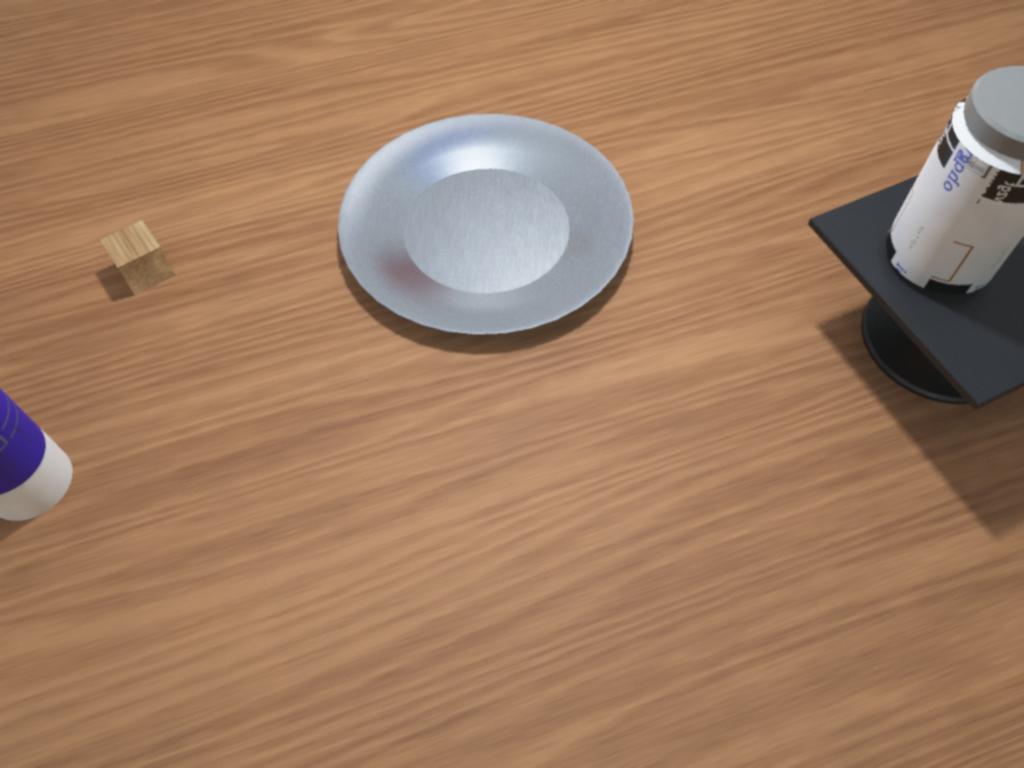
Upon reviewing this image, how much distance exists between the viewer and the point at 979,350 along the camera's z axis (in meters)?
0.54

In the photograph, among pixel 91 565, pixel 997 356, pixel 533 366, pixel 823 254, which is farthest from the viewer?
pixel 823 254

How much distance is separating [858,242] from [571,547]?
0.948ft

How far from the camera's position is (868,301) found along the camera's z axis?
676 mm

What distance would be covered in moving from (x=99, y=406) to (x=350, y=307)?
0.20 metres

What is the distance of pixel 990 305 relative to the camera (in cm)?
55.4

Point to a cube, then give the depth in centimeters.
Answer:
(138, 257), 66.9 centimeters

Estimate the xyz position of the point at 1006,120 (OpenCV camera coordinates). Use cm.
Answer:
(26.8, -14.3, 45.8)

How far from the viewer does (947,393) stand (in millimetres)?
628

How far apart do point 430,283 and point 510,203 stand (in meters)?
0.11

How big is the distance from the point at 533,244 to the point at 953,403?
348mm

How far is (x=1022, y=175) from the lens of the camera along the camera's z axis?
0.46 metres

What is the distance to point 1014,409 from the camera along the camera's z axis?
2.066ft

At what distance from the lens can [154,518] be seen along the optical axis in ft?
1.93

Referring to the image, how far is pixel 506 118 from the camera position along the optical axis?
2.535 ft

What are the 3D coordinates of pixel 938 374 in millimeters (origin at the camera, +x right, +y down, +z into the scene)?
(322, -7, 637)

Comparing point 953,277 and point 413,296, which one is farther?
point 413,296

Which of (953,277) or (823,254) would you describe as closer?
(953,277)
